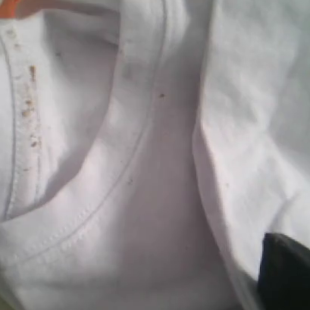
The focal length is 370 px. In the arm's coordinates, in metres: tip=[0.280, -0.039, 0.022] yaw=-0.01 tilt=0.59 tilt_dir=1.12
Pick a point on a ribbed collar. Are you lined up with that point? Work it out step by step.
Ribbed collar: pixel (68, 225)
Where the gripper would land: (121, 260)
Gap right in the picture ≈ -0.018 m
Gap up in the picture ≈ 0.012 m
Picture right, in the arm's axes = (cos(yaw), sin(yaw)) = (cos(-0.01), sin(-0.01)) = (1.000, -0.010)
Picture up, in the arm's axes = (-sin(yaw), cos(yaw)) = (0.010, 1.000)
Move = gap right · picture right + gap up · picture up = -0.018 · (1.000, -0.010) + 0.012 · (0.010, 1.000) = (-0.018, 0.012) m
Target = tip + move = (0.280, -0.039) + (-0.018, 0.012) = (0.262, -0.027) m
Distance to move = √((-0.018)² + 0.012²) = 0.022 m
Lined up (within 0.02 m)? 0.022 ≥ 0.02, so no
